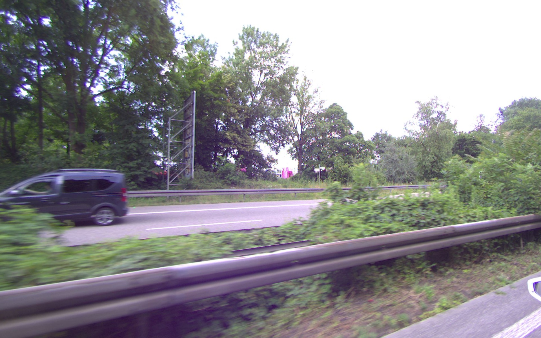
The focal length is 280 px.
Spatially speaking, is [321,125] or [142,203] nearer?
[142,203]

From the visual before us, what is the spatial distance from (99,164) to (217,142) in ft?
33.9

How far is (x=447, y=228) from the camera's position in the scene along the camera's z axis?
4037 mm

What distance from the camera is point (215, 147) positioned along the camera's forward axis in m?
26.2

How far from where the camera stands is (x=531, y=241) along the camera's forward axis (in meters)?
6.17

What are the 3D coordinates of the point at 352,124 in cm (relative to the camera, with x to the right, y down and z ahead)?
(1388, -773, 4805)

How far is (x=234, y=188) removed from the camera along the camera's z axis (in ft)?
57.1

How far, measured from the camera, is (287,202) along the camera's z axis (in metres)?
16.3

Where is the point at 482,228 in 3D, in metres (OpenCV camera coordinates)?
(3.60, 0.94, 4.75)

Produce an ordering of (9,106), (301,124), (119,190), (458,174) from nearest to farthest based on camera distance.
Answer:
(458,174) → (119,190) → (9,106) → (301,124)

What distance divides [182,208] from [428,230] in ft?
36.5

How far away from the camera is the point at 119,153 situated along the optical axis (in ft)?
55.1

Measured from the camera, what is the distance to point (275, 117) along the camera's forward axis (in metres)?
24.9

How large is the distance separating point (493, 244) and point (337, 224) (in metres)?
4.51

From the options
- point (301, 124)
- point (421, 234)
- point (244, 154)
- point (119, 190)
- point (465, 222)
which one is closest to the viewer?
point (421, 234)

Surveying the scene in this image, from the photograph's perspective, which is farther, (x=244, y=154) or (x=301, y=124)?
(x=301, y=124)

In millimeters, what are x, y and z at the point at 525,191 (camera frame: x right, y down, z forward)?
(5317, 413, 5838)

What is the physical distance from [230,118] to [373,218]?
25604 mm

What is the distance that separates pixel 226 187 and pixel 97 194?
1115 cm

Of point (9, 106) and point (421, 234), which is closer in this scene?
point (421, 234)

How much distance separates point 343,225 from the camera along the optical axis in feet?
11.8

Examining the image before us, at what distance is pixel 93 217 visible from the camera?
9000 mm

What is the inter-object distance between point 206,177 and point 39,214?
58.0 feet
